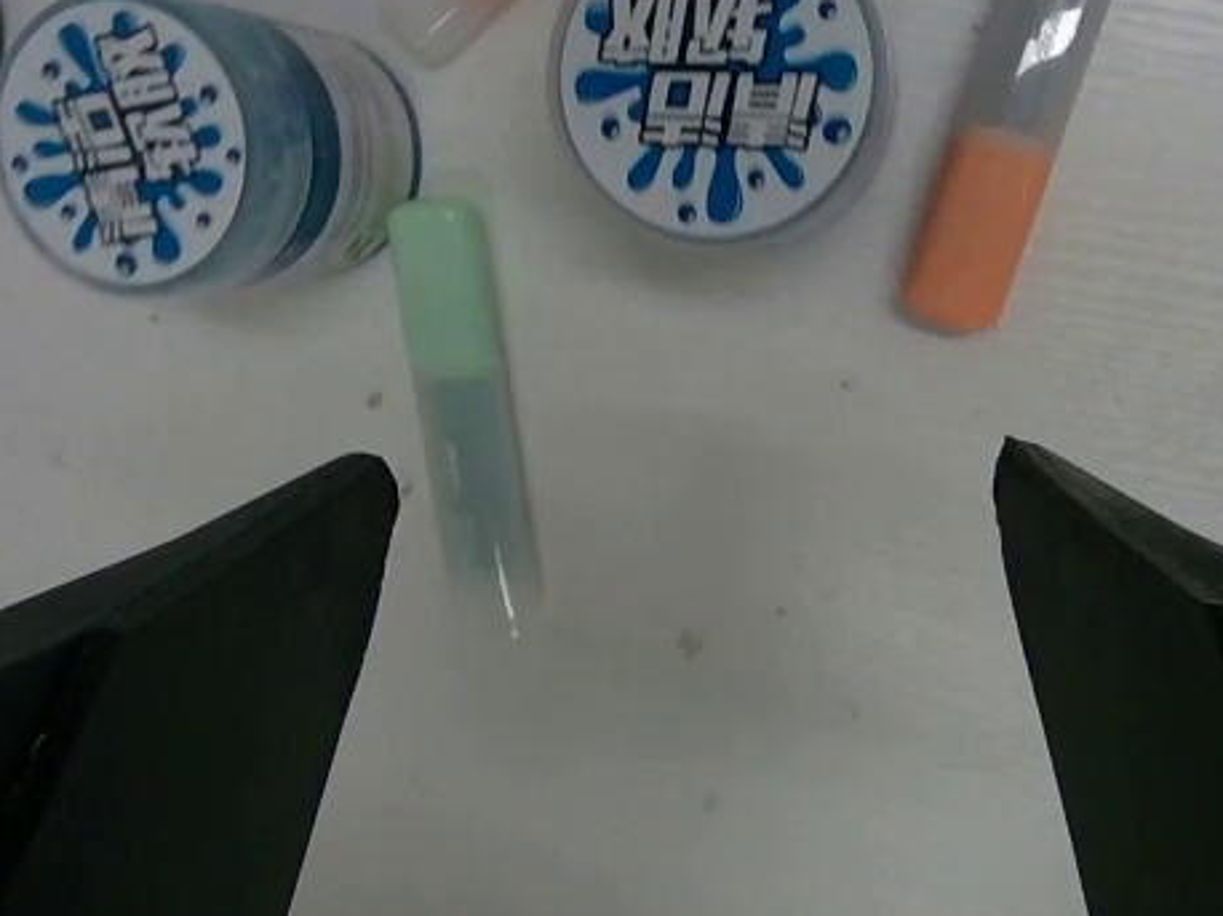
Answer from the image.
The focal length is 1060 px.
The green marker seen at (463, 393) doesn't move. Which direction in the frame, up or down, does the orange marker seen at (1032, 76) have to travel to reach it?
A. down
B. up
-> A
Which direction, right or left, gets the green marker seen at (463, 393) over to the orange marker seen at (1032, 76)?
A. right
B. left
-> A
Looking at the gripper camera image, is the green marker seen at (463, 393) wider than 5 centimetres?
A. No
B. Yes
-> A
